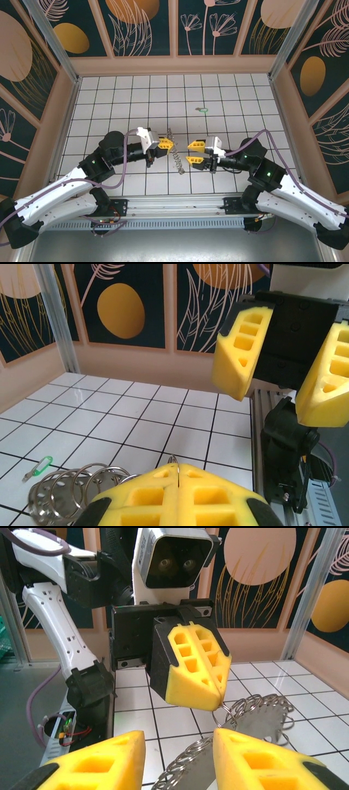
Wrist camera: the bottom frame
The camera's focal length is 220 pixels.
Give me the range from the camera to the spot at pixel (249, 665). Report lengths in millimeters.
808 millimeters
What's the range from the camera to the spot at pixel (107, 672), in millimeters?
459 millimeters
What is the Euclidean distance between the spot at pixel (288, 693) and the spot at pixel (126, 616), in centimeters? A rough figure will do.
65 centimeters
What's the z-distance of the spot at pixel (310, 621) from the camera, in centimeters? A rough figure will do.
84 centimeters
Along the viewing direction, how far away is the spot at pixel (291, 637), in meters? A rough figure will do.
0.89 meters
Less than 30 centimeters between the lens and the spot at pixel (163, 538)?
yes
